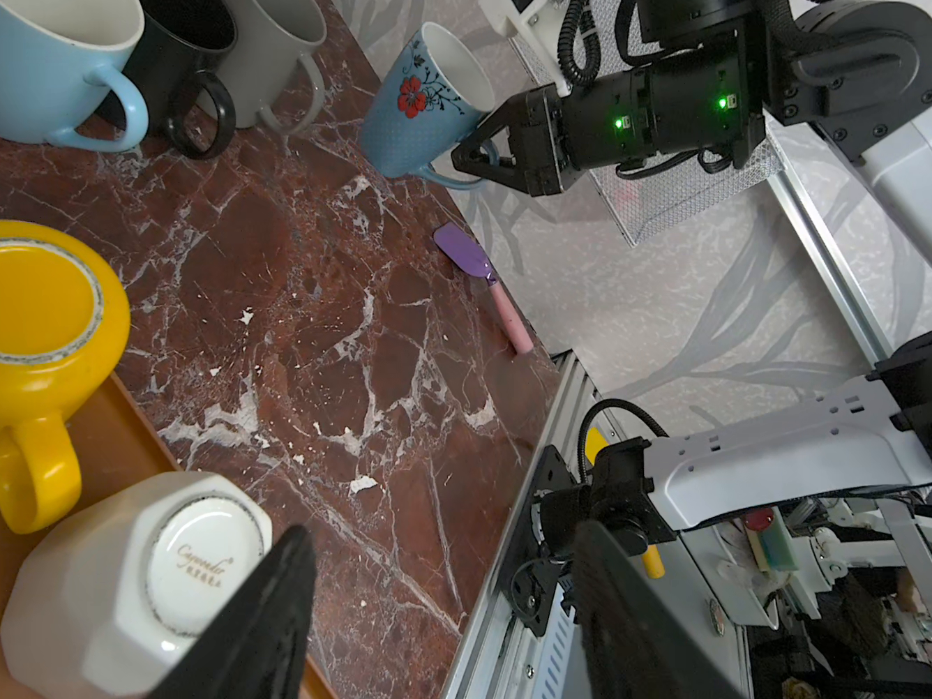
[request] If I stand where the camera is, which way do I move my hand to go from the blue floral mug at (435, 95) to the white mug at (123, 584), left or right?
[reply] Left.
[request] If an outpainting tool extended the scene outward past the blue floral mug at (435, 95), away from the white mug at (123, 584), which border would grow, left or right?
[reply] Right.
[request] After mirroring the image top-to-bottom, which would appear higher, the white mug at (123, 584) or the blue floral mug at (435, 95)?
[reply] The white mug.
